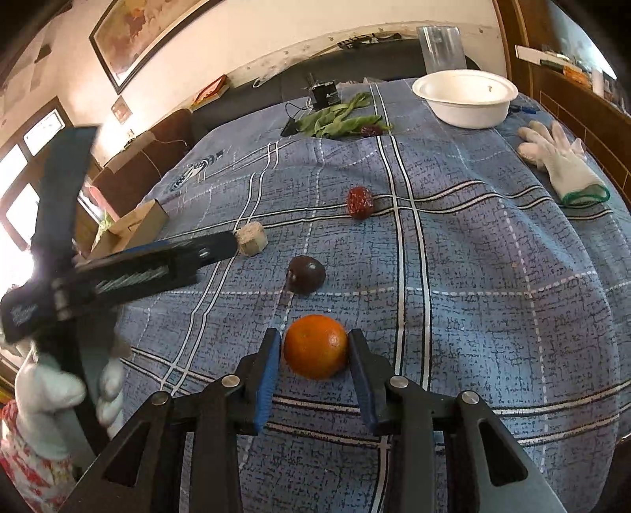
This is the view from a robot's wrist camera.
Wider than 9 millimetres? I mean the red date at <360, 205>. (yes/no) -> Yes.
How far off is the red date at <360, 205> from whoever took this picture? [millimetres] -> It's about 171 millimetres away.
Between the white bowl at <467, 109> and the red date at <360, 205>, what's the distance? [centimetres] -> approx 19.3 centimetres
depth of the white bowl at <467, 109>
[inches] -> Estimated at 7.2 inches.
